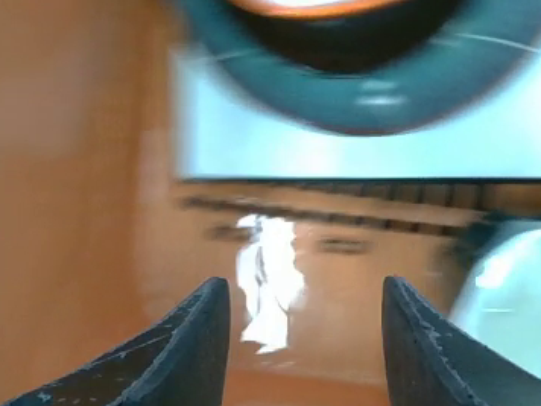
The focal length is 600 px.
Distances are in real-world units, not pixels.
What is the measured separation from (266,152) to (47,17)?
0.123 m

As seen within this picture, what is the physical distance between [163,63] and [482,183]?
0.599 ft

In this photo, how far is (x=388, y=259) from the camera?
334 mm

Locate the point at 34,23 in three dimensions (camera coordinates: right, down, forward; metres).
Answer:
(-0.088, -0.067, 0.231)

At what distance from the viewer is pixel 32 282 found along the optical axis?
0.822 ft

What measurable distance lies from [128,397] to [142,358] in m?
0.016

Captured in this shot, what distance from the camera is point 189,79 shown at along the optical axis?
0.317 m

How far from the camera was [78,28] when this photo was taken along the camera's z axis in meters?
0.261

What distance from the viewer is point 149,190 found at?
34.2cm

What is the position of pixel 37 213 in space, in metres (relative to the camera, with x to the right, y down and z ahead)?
(-0.094, 0.004, 0.249)

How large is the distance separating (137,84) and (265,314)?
14.5cm

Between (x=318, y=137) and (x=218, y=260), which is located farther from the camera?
(x=218, y=260)

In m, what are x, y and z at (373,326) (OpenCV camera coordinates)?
(0.059, 0.071, 0.337)

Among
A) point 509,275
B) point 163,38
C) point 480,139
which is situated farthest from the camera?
point 163,38

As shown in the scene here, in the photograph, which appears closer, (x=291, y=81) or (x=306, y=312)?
(x=291, y=81)

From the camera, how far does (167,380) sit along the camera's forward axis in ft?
0.280

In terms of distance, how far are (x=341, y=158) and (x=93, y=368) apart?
233 mm

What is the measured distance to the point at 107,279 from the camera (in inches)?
12.23

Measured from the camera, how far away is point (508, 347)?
0.215 metres

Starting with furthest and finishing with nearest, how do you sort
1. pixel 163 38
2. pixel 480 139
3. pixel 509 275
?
1. pixel 163 38
2. pixel 480 139
3. pixel 509 275

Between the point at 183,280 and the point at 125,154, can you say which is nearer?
the point at 125,154

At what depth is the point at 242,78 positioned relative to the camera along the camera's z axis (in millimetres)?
303
